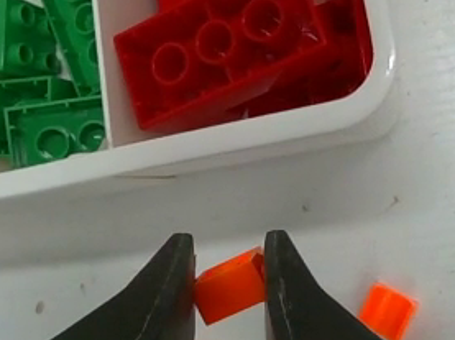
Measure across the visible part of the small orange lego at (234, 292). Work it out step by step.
True span ≈ 1.0 cm
Endpoints: (222, 263), (242, 309)
Span in pixels = √((242 - 222)² + (309 - 263)²) = 50 px
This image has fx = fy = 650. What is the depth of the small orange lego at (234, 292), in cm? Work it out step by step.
Depth = focal length × true span / span in pixels = 650 × 1.0 / 50 = 13.0 cm
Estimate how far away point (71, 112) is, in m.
0.246
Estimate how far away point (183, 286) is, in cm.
11.6
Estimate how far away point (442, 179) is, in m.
0.222
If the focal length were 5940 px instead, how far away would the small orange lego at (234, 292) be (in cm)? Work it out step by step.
Depth = focal length × true span / span in pixels = 5940 × 1.0 / 50 = 118.8 cm
